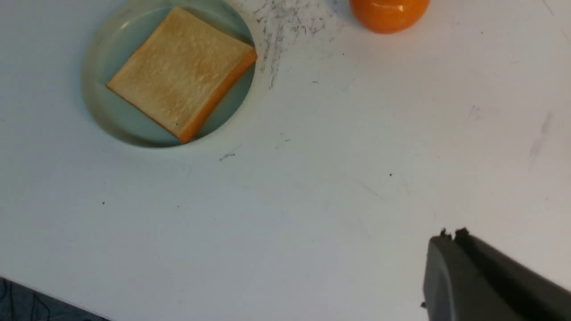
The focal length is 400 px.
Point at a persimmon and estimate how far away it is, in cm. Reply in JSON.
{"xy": [387, 16], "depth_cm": 39.4}
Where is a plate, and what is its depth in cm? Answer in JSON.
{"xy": [130, 25], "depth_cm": 46.3}
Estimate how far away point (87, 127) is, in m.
0.435
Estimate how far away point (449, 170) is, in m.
0.393
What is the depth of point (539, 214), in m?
0.375
